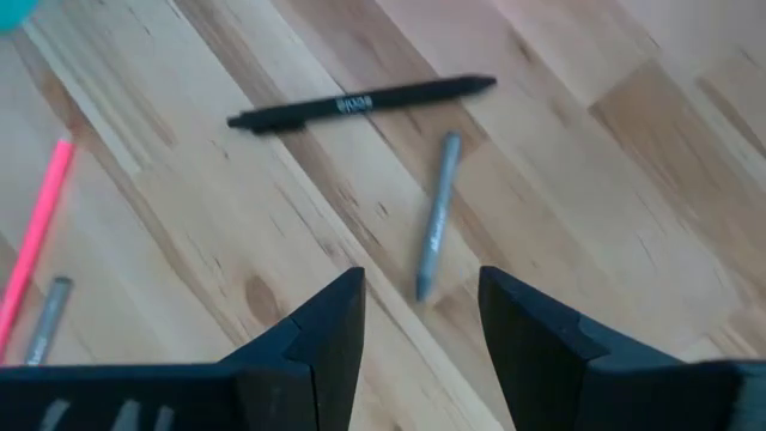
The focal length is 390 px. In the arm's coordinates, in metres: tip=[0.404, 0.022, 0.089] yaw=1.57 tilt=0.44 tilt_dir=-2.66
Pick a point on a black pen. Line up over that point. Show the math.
Black pen: at (360, 101)
Spot straight below the gripper: (450, 256)
Gap right in the image: about -0.046 m
Gap up in the image: about 0.081 m
Image right, in the arm's axes = (cos(yaw), sin(yaw)) = (cos(1.57), sin(1.57)) = (0.001, 1.000)
Image up, in the arm's axes = (-sin(yaw), cos(yaw)) = (-1.000, 0.001)
Move = gap right * image right + gap up * image up = -0.046 * (0.001, 1.000) + 0.081 * (-1.000, 0.001) = (-0.081, -0.046) m
Goal = tip + move = (0.404, 0.022) + (-0.081, -0.046) = (0.323, -0.024) m
Length of the move = sqrt((-0.081)^2 + (-0.046)^2) = 0.093 m
Lined up already (within 0.02 m)? 0.093 >= 0.02, so no
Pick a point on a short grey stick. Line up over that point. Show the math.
Short grey stick: at (433, 216)
Spot straight below the gripper: (450, 256)
Gap right in the image: about -0.009 m
Gap up in the image: about 0.021 m
Image right, in the arm's axes = (cos(yaw), sin(yaw)) = (cos(1.57), sin(1.57)) = (0.001, 1.000)
Image up, in the arm's axes = (-sin(yaw), cos(yaw)) = (-1.000, 0.001)
Move = gap right * image right + gap up * image up = -0.009 * (0.001, 1.000) + 0.021 * (-1.000, 0.001) = (-0.021, -0.009) m
Goal = tip + move = (0.404, 0.022) + (-0.021, -0.009) = (0.383, 0.013) m
Length of the move = sqrt((-0.021)^2 + (-0.009)^2) = 0.023 m
Lined up already (within 0.02 m)? 0.023 >= 0.02, so no
